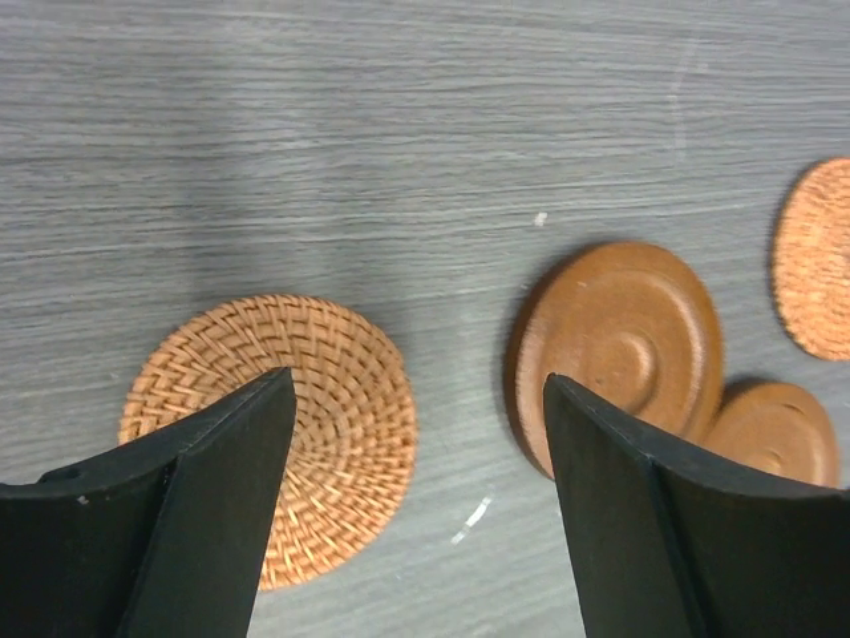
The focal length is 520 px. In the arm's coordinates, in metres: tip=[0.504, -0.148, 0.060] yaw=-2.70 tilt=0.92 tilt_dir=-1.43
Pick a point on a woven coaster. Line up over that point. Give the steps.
Woven coaster: at (813, 231)
Where the gripper would land: (380, 367)
Offset right in the picture ≈ 0.223 m
Offset up in the picture ≈ 0.063 m
Picture right, in the arm's axes = (cos(yaw), sin(yaw)) = (cos(-2.70), sin(-2.70)) = (-0.904, -0.427)
Picture up, in the arm's axes = (-sin(yaw), cos(yaw)) = (0.427, -0.904)
Move = offset right × picture right + offset up × picture up = 0.223 × (-0.904, -0.427) + 0.063 × (0.427, -0.904) = (-0.175, -0.152) m
New position = tip + move = (0.504, -0.148) + (-0.175, -0.152) = (0.329, -0.300) m
Length of the move = √((-0.175)² + (-0.152)²) = 0.232 m
Already lined up (within 0.02 m)? 0.232 ≥ 0.02, so no
